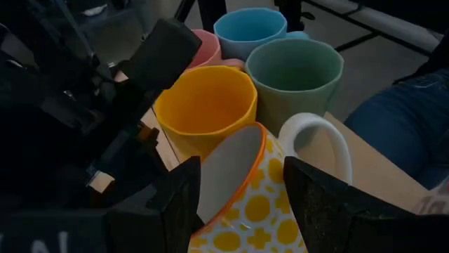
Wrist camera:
The distance separating the yellow dotted mug near (245, 213) from the fingertips is 0.8 inches.
